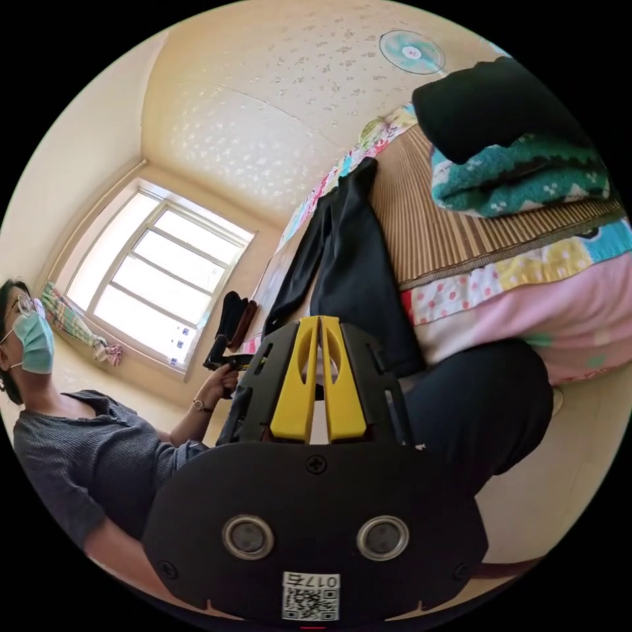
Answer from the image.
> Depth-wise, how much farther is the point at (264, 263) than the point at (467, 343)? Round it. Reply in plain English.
1.7 meters more distance.
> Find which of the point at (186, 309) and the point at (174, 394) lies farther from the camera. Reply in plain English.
The point at (186, 309) is the farther one.
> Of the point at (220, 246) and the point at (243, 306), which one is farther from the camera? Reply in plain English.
The point at (220, 246) sits farther back.
